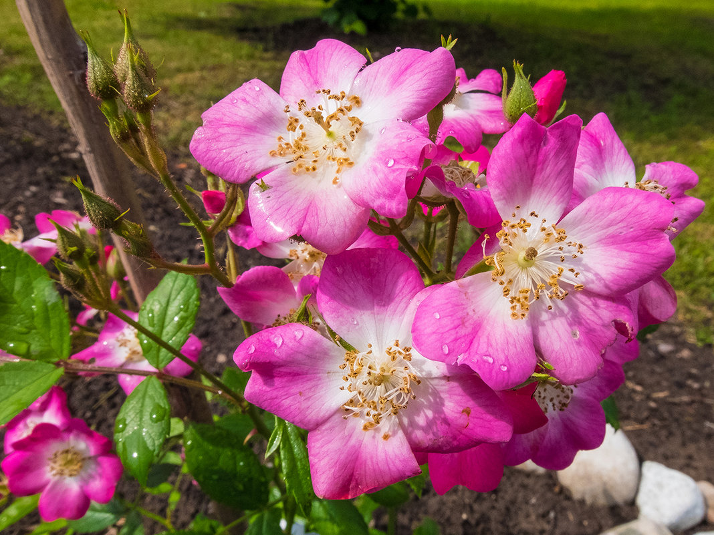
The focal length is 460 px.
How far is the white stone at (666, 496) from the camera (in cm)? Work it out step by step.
Edge pixels: (639, 486), (705, 513)
Actual size ≈ 4.5 cm
Size in the image = √((705 - 639)² + (513 - 486)²) = 71 px
Depth = focal length · actual size / size in the image = 460 · 4.5 / 71 = 29.2 cm
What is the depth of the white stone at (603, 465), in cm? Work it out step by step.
Edge pixels: (573, 498), (631, 443)
Actual size ≈ 5.2 cm
Size in the image = √((631 - 573)² + (498 - 443)²) = 80 px
Depth = focal length · actual size / size in the image = 460 · 5.2 / 80 = 29.9 cm
